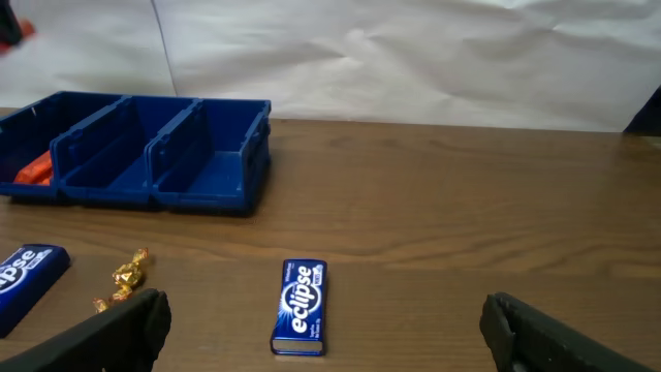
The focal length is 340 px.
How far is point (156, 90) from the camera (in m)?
0.583
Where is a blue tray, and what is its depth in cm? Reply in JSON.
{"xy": [148, 150], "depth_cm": 34.0}
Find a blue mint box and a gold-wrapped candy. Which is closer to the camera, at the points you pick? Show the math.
Blue mint box: at (296, 337), depth ≈ 24.1 cm
Gold-wrapped candy: at (129, 274), depth ≈ 29.1 cm
Comparison: 24.1 < 29.1
Answer: blue mint box
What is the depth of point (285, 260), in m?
0.297
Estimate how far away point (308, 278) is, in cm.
28.3
